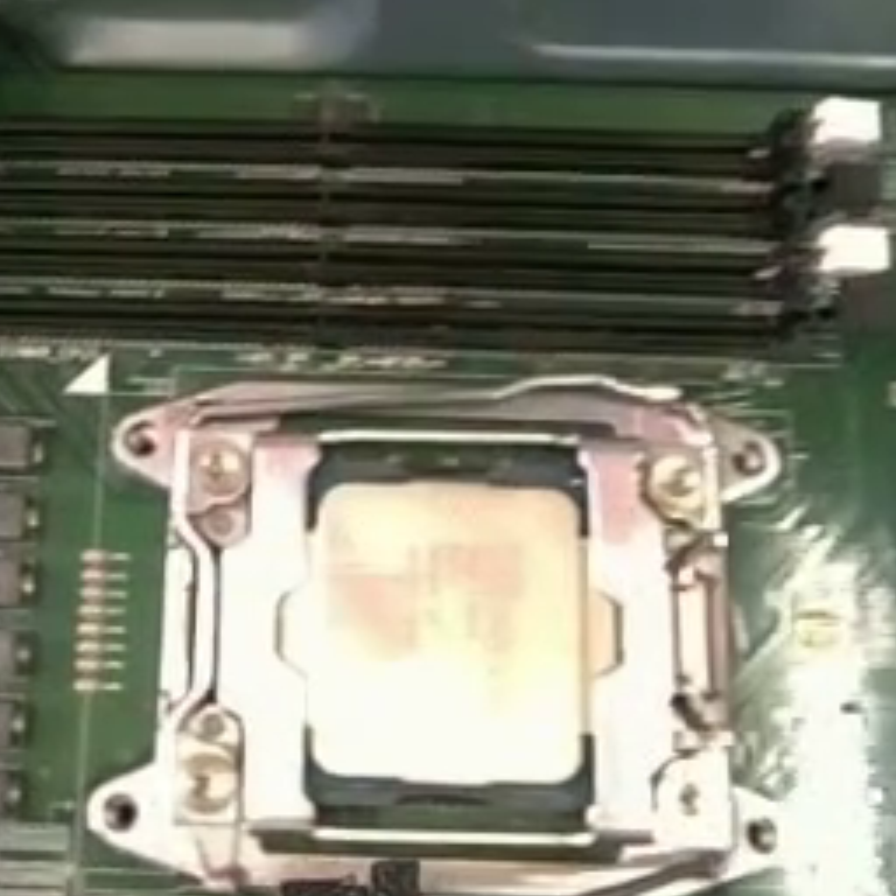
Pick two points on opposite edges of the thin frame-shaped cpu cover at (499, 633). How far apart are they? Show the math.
Actual size: about 8.3 cm
Edges: (167, 625), (727, 640)
Size in pixels = sqrt((727 - 167)^2 + (640 - 625)^2) = 560 px
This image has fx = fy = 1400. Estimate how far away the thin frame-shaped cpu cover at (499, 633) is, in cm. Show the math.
Depth = focal length * actual size / size in pixels = 1400 * 8.3 / 560 = 20.8 cm
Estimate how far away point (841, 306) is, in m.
0.20
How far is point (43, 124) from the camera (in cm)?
22.6
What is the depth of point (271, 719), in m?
0.20
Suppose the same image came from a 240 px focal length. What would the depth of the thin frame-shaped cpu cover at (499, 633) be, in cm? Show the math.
Depth = focal length * actual size / size in pixels = 240 * 8.3 / 560 = 3.6 cm
